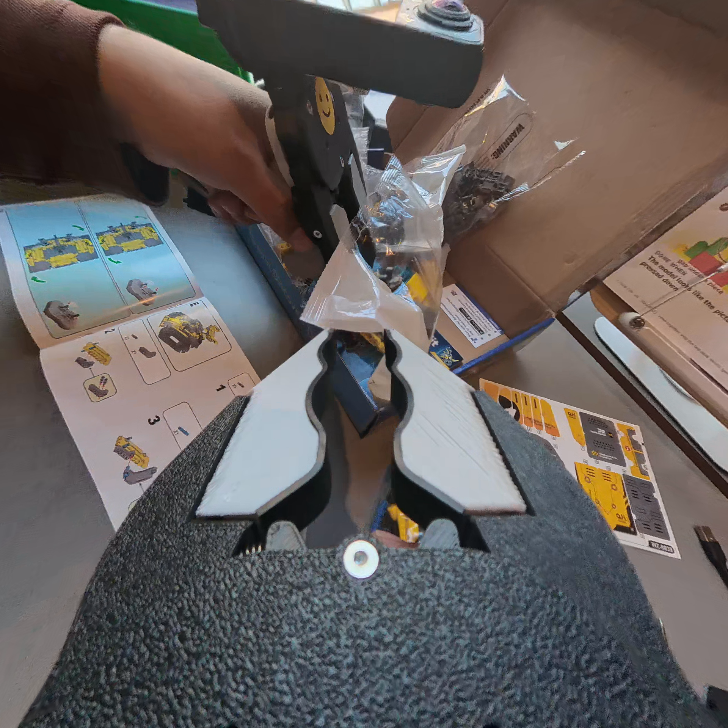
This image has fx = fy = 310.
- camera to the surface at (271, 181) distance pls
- 7.2 inches
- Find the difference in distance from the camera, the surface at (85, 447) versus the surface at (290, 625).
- 6.5 inches
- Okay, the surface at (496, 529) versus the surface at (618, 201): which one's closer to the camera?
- the surface at (496, 529)
